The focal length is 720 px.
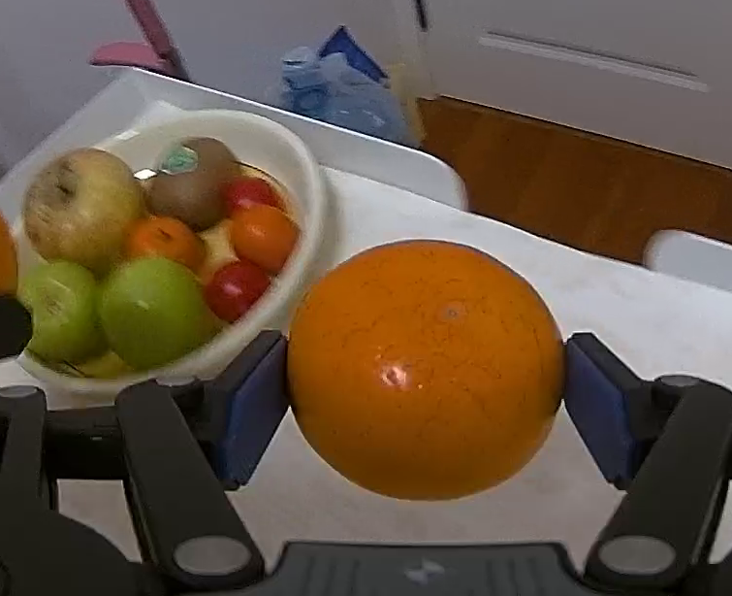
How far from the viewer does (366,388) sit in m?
0.125

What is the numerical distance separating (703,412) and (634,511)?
0.025 m

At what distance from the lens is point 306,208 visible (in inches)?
14.35

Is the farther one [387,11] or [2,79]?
[387,11]

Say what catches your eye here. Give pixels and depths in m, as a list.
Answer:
- cream round bowl (304, 170): 0.379 m

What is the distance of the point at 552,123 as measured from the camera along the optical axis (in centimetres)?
146.6

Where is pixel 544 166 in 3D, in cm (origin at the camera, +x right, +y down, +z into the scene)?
(36.0, -26.2, 140.5)

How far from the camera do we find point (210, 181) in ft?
1.287

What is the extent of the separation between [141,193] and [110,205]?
0.024 metres

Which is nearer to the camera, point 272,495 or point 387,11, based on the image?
point 272,495

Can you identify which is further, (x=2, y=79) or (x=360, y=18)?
(x=360, y=18)

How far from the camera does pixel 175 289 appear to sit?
0.325 metres

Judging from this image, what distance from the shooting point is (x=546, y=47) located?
1311 millimetres

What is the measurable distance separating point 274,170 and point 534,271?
16.2 centimetres

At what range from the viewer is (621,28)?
1.172m

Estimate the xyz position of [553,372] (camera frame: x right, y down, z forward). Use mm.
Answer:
(34, 14, 131)

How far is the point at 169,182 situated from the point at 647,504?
357mm

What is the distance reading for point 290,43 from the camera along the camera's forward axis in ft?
4.059
